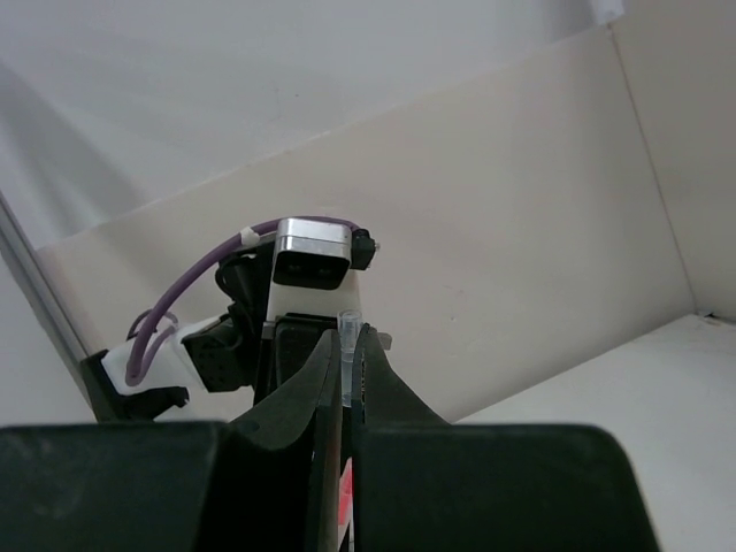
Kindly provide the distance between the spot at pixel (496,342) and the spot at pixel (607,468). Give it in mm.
Around 846 mm.

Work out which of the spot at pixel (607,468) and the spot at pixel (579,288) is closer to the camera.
The spot at pixel (607,468).

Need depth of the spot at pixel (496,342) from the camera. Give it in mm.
Around 842 mm.

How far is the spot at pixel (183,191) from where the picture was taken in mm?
Around 730 mm.

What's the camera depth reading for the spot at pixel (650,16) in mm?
Around 720 mm.

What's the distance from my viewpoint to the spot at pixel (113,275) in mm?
Around 732 mm.

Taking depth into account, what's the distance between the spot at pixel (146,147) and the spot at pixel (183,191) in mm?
Around 99 mm.

